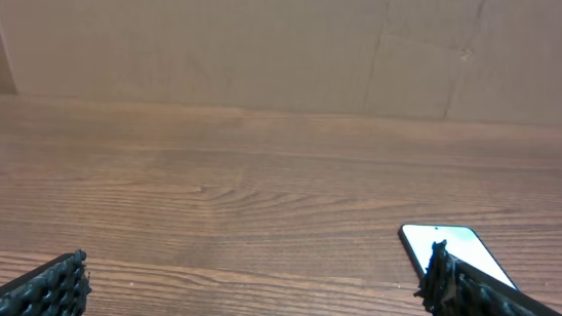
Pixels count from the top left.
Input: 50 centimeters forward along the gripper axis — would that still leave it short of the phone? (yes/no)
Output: no
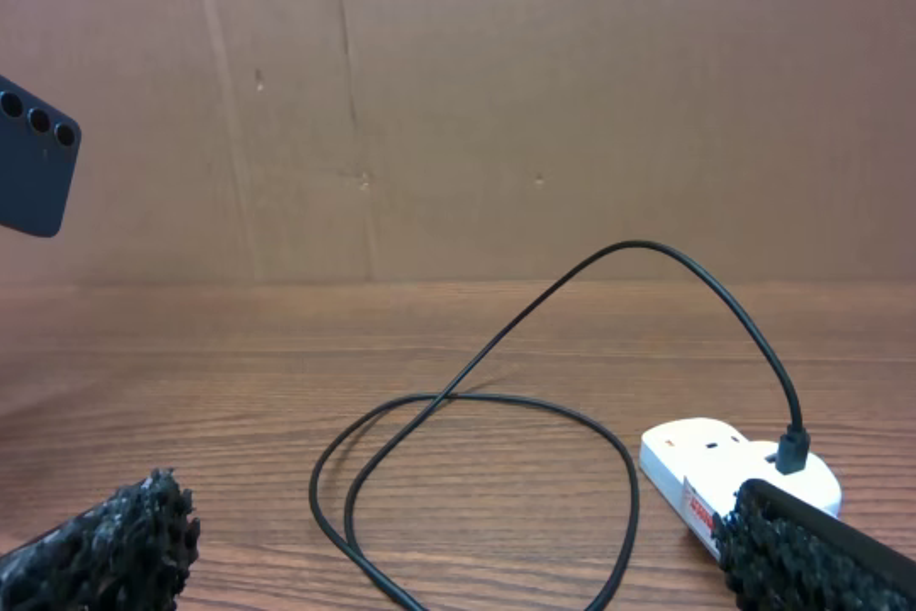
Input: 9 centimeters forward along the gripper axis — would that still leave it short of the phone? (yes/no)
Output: yes
